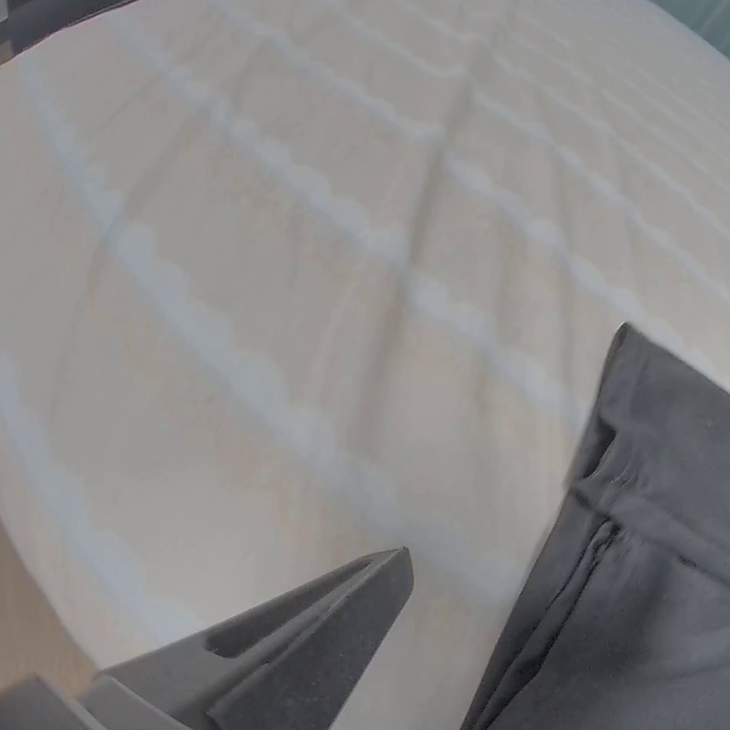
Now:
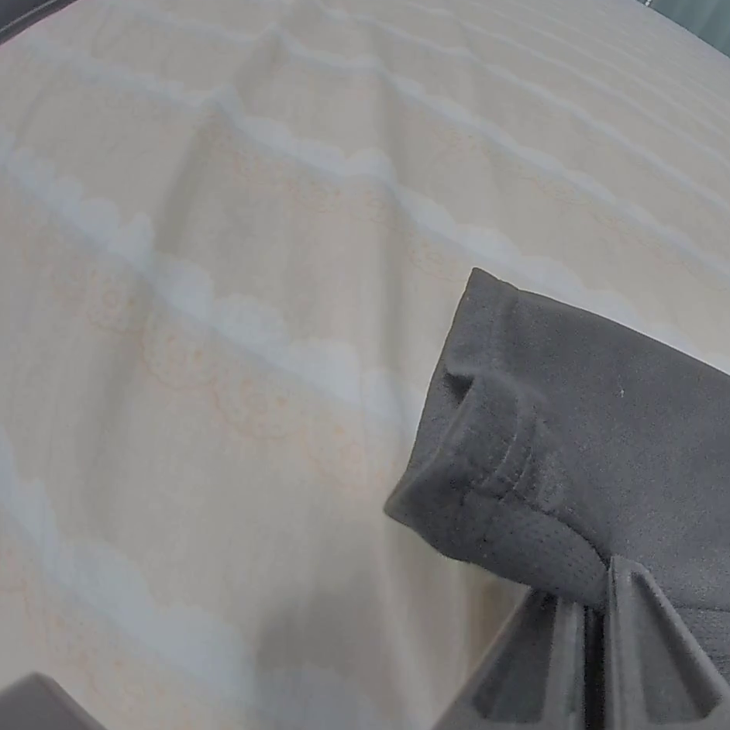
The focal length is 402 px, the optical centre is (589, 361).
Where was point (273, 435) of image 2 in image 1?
[494, 409]
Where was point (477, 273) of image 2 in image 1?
[623, 331]
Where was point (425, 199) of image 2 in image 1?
[585, 261]
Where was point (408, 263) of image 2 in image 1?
[576, 309]
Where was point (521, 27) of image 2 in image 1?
[641, 97]
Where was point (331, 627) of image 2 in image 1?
[522, 534]
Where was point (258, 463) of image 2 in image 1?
[485, 425]
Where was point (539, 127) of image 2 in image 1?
[658, 207]
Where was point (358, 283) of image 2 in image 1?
[545, 317]
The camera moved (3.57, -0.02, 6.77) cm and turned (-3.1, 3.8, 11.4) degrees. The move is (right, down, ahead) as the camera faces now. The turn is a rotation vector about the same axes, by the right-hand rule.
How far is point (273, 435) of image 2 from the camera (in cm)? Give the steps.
Same point in image 1: (494, 409)
Lens distortion: too large to triangulate
Depth by eye ≈ 8.3 cm
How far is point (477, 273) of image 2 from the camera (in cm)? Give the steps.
Same point in image 1: (623, 331)
Lens distortion: small
Corrected for the turn = (623, 331) rotated by (3.1, -3.8, -11.4) degrees = (588, 306)
Parallax in x = 588 - 477 = 111 px
Pixels from centre = 588 - 589 = -1 px
Depth = (focal length × move right - pixels from centre × move ahead) / parallax = (402 × 3.57 - (-1) × 6.77) / 111 = (1435.14 - (-6.77)) / 111 = 1441.91 / 111 = 13.0 cm
